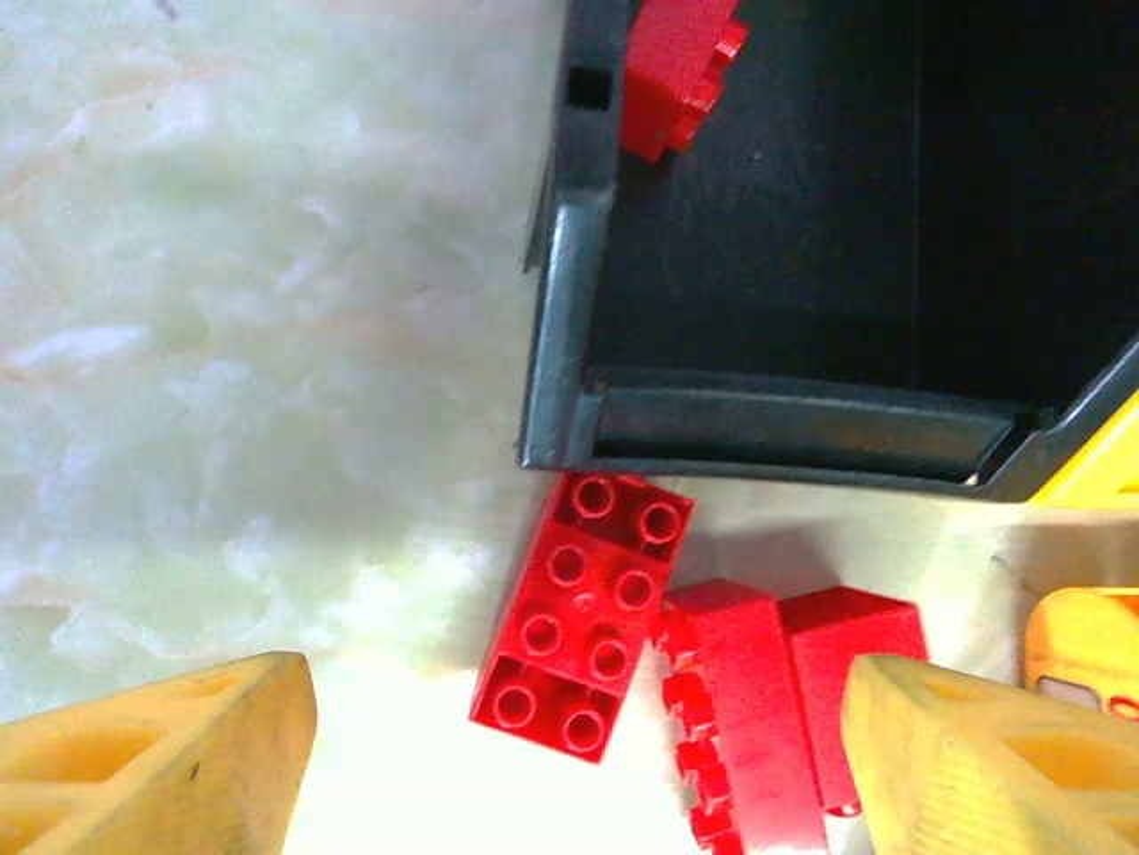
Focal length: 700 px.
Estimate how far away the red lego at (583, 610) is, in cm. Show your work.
Physical span ≈ 3.2 cm
Endpoints: (515, 584), (647, 634)
Span in the image = √((647 - 515)² + (634 - 584)²) = 141 px
Depth = focal length × physical span / span in the image = 700 × 3.2 / 141 = 15.9 cm
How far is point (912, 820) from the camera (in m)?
0.076
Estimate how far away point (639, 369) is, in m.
0.140
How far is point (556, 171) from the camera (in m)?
0.103
